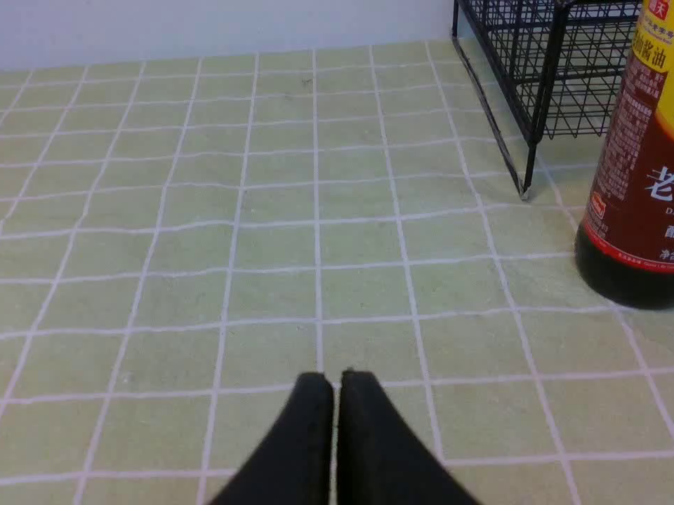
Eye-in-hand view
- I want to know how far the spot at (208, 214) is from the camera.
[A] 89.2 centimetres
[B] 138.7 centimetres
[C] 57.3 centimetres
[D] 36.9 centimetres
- D
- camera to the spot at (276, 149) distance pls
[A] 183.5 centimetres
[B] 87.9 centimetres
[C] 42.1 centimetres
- C
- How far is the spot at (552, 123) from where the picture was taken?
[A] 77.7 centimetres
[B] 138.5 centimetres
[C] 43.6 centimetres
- C
